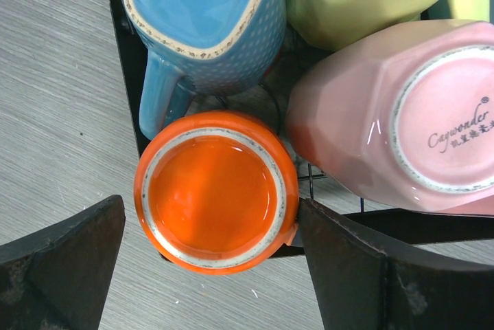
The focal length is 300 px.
With x set to the orange cup near (216, 183)'s center column, would img[:, :x] contain the pink cup near (398, 115)'s center? Answer: No.
Would pushing the orange cup near (216, 183) to the left, as seen from the camera, move it toward the pink cup near (398, 115)? Answer: No.
Consider two claims. First: the pink cup near (398, 115) is farther from the lens than the orange cup near (216, 183). Second: the orange cup near (216, 183) is farther from the lens than the pink cup near (398, 115). Which one is correct, the second claim or the first claim? Answer: The second claim.
